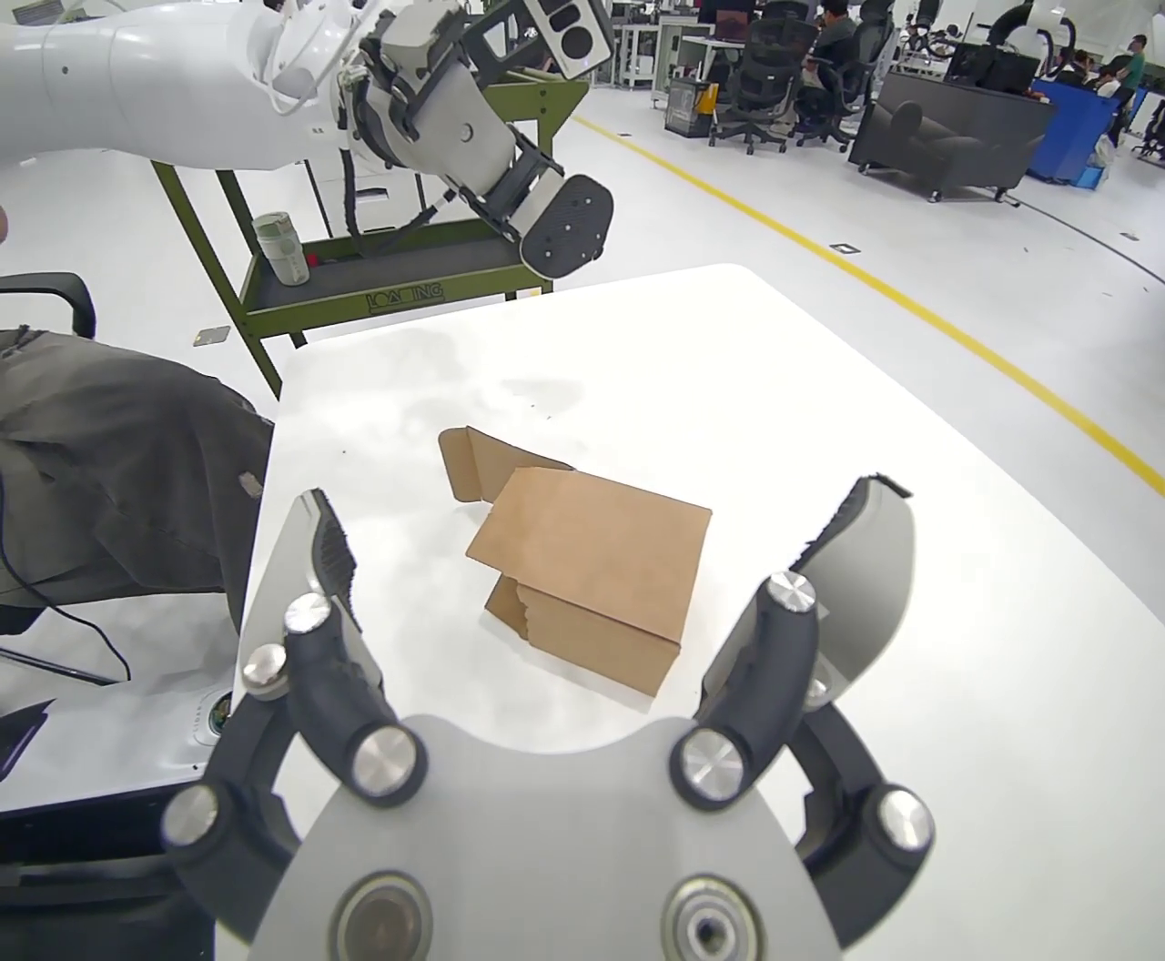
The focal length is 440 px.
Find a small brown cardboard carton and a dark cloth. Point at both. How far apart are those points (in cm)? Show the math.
Small brown cardboard carton: at (596, 561), depth ≈ 22.2 cm
Dark cloth: at (131, 465), depth ≈ 43.4 cm
Offset in the image plane ≈ 46.5 cm
Depth offset = 43.4 − 22.2 = 21.2 cm
Straight-line distance = √(offset in the image plane² + depth offset²) = √(46.5² + 21.2²) = 51.1 cm
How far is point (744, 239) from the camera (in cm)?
228.0
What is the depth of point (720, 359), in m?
0.459
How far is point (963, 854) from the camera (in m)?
0.187
